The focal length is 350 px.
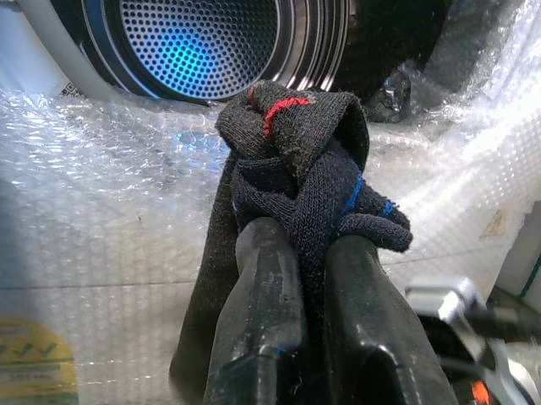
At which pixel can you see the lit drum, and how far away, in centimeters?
(199, 46), 69.8 centimeters

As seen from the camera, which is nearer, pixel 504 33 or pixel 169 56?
pixel 504 33

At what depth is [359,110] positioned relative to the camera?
103 millimetres

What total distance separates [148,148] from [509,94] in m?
0.30

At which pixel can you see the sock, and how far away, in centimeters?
(297,177), 9.5 centimeters

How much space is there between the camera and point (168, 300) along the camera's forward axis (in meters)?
0.24

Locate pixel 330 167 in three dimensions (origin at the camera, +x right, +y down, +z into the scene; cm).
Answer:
(1.5, -0.9, 8.9)

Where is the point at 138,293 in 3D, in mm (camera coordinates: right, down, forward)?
(-93, 63, 236)

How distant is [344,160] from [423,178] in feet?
0.77

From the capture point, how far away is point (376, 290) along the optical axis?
2.53 inches

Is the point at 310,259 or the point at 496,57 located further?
the point at 496,57

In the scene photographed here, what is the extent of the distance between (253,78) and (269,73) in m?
0.04

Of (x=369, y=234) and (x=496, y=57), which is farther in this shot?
(x=496, y=57)

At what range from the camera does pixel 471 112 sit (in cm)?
30.1

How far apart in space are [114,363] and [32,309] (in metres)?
0.07

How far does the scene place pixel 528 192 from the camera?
1.153ft

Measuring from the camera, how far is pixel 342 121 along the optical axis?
0.340 feet

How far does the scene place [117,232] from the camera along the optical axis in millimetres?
221

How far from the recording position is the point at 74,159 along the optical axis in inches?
8.11
